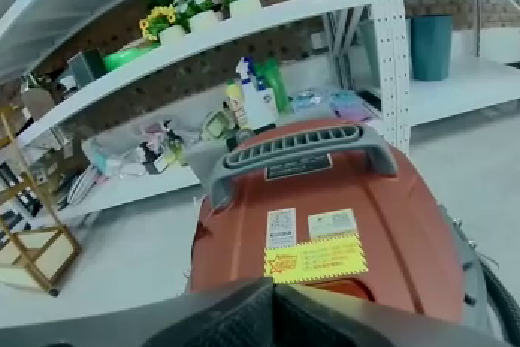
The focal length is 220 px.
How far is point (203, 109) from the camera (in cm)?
128.2
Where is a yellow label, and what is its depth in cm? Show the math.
Pixel: (335, 258)
Edge pixels: (265, 268), (363, 252)
Size in pixels = sqrt((363 - 265)^2 + (268 - 252)^2) = 99 px
Physical size ≈ 6.2 cm
Distance = focal length * physical size / size in pixels = 220 * 6.2 / 99 = 13.8 cm
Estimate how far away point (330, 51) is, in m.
1.098
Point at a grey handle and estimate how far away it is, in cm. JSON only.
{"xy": [345, 138], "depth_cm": 15.0}
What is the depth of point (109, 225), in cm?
101.5
